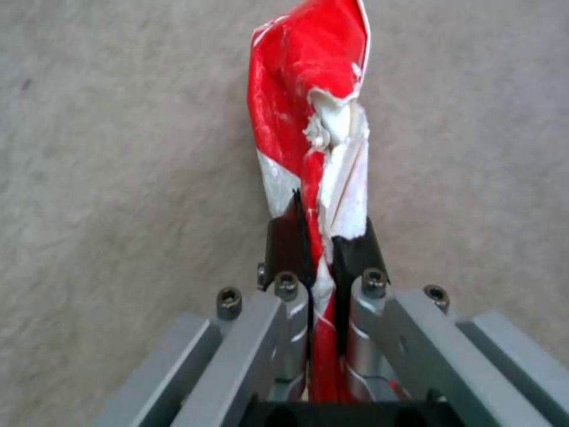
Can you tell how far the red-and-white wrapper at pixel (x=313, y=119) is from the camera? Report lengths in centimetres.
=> Roughly 11.5 cm.
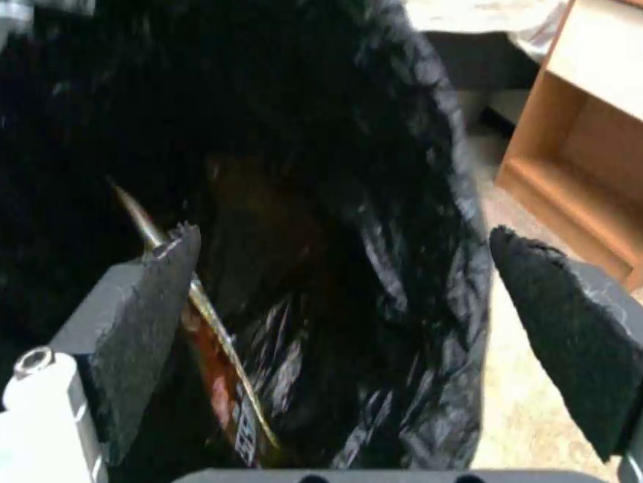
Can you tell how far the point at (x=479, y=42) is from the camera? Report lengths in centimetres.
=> Roughly 88.0 cm.
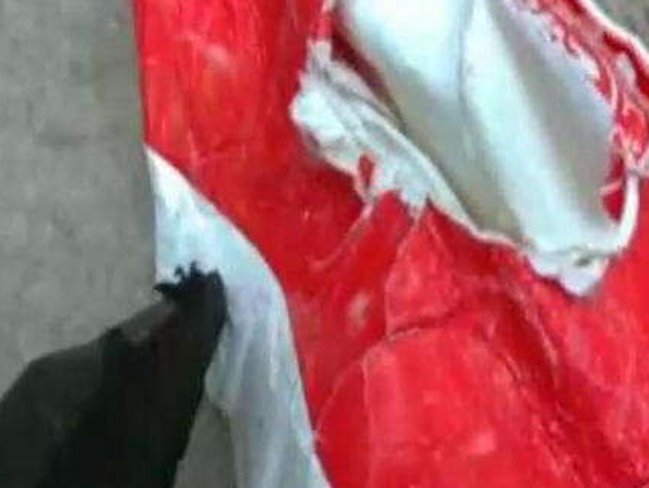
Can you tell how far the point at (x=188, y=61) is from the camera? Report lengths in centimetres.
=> Roughly 13.6 cm.
